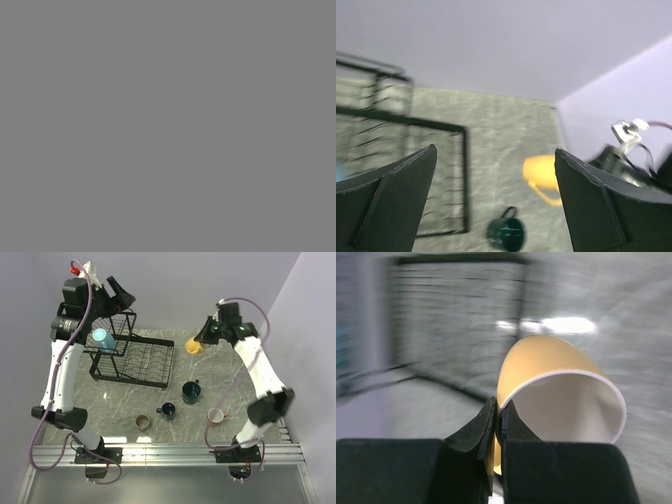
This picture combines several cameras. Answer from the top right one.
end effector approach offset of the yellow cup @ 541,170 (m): 0.13
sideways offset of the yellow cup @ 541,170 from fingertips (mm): right by 88
